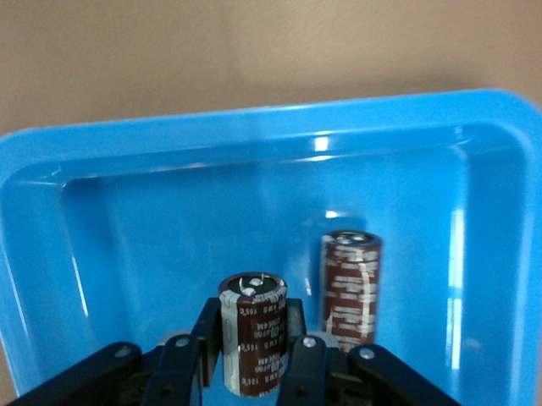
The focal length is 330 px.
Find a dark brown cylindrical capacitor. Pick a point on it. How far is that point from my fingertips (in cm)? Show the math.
Where the fingertips would meet: pixel (253, 330), depth ≈ 16.4 cm
Dark brown cylindrical capacitor: pixel (351, 253), depth ≈ 15.2 cm
Ahead = object depth - fingertip depth = 15.2 - 16.4 = -1.2 cm
Right of the fingertips ≈ 4.6 cm
Down from the fingertips ≈ -4.0 cm
Total distance = √(ahead² + right² + down²) = √((-1.2)² + 4.6² + (-4.0)²) = 6.2 cm
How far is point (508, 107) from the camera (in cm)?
13.9
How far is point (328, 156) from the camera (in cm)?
17.0
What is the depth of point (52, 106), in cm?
16.3
